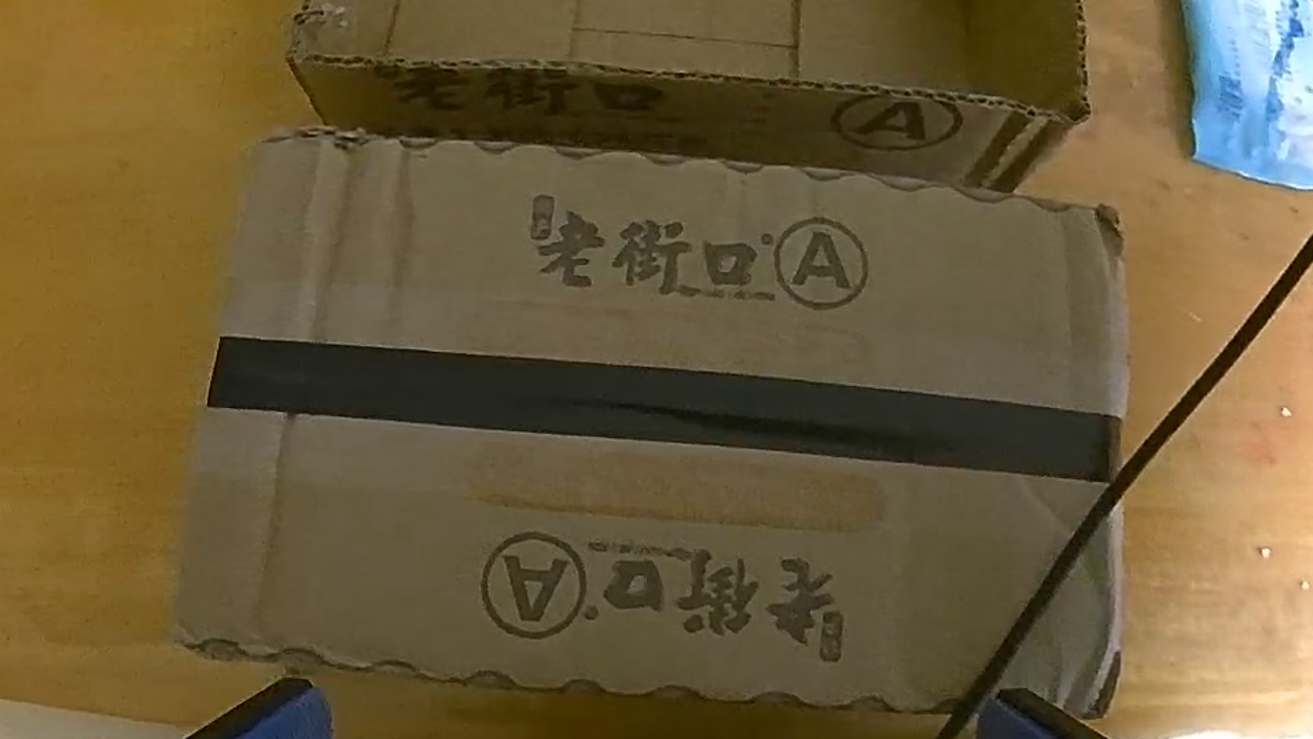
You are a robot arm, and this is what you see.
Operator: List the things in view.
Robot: Taped cardboard box, open cardboard box, blue package, dark cord, gripper tips
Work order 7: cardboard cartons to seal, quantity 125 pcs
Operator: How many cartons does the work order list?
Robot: The work order lists 125 pcs.
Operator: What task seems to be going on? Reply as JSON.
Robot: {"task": "handling or packing cardboard boxes"}
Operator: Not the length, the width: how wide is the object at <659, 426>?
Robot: Approximately 5 in
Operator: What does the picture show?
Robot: A taped cardboard box and an open cardboard box sit on a wooden surface, with a blue package at the upper right and gripper tips at the bottom edge.
